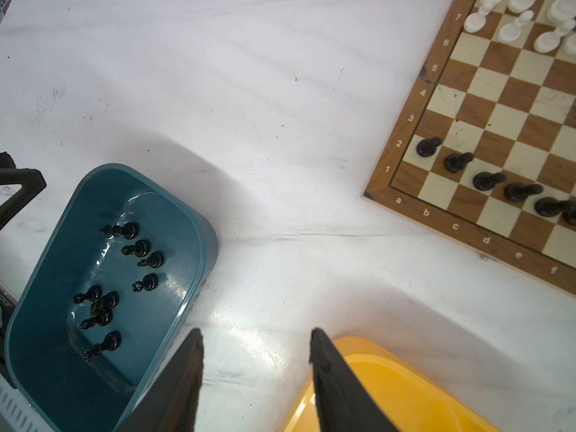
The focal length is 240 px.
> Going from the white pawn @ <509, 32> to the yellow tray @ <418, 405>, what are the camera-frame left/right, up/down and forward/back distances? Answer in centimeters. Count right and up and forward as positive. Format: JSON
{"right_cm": -7.8, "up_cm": -31.9, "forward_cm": 0.7}
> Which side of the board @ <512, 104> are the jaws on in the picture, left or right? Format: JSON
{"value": "left"}
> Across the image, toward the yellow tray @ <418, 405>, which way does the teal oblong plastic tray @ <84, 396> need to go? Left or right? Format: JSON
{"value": "right"}
